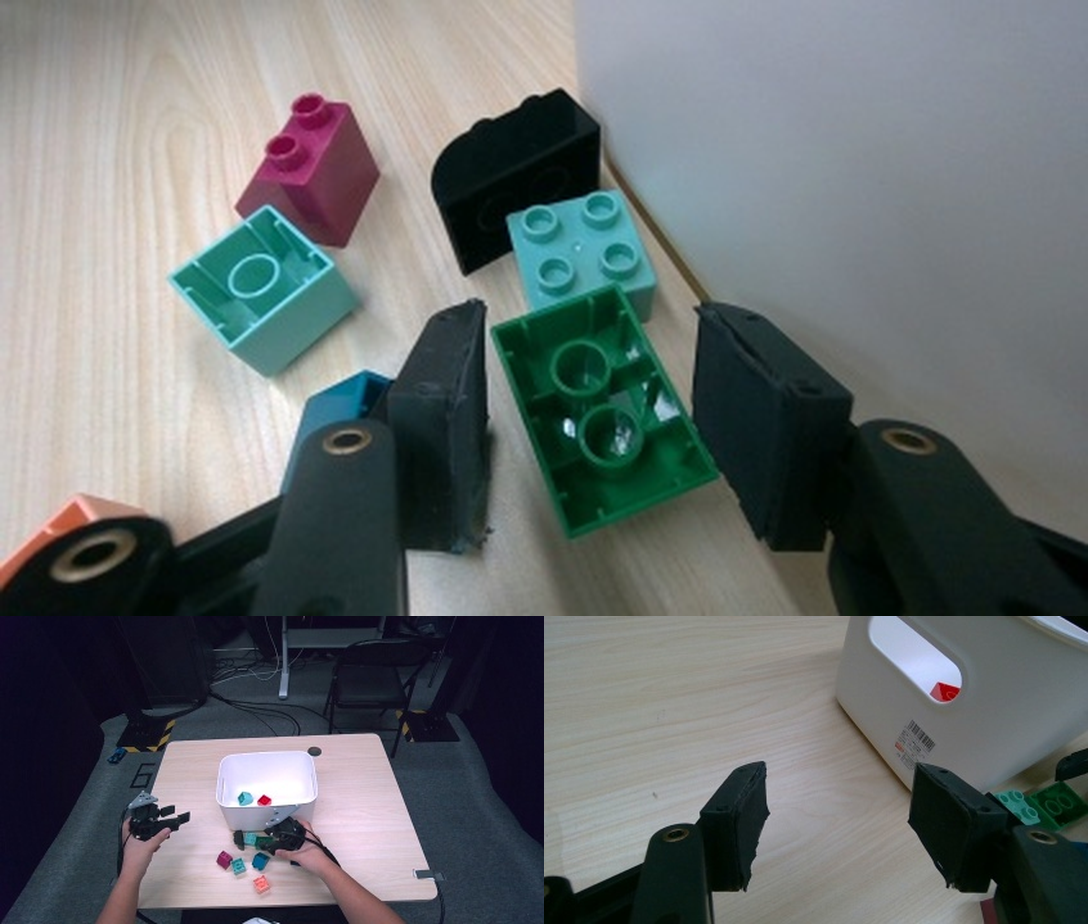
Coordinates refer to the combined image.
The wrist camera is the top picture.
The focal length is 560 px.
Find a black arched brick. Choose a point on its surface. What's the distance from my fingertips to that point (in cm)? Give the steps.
Where the fingertips would meet: at (586, 339), depth ≈ 11.2 cm
Black arched brick: at (515, 175), depth ≈ 14.3 cm
Forward = object depth - fingertip depth = 14.3 - 11.2 = 3.1 cm
Right of the fingertips ≈ -1.6 cm
Down from the fingertips ≈ -4.0 cm
Distance = √(forward² + right² + down²) = √(3.1² + (-1.6)² + (-4.0)²) = 5.3 cm
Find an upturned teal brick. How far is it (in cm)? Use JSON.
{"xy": [262, 291], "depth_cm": 13.8}
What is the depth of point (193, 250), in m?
0.175
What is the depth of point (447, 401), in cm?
7.1
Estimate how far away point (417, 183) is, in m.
0.182
